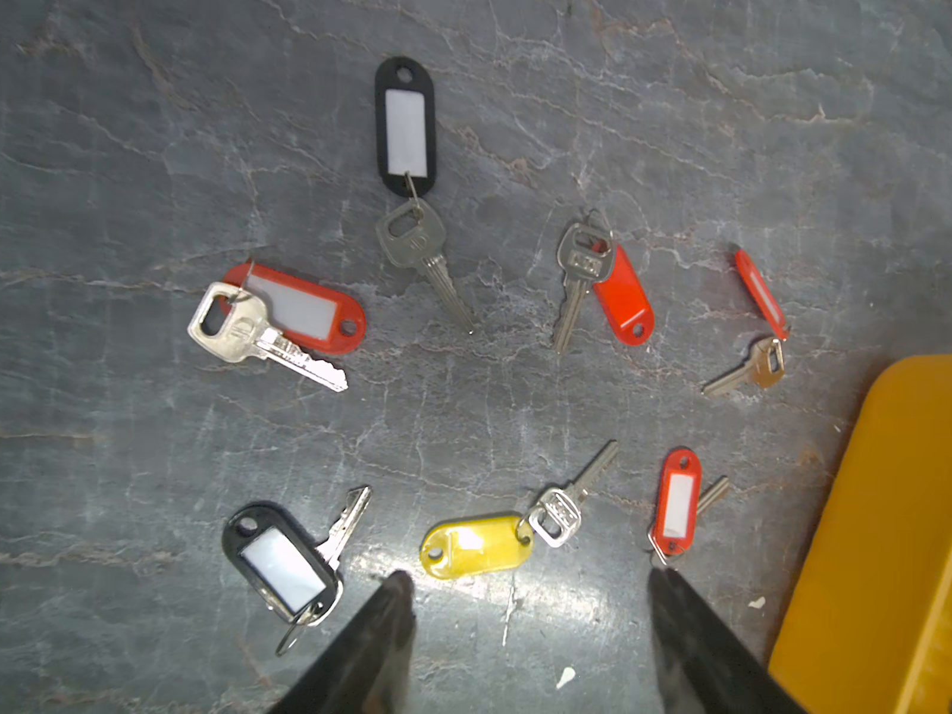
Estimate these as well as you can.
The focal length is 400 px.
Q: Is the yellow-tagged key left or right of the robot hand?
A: Left.
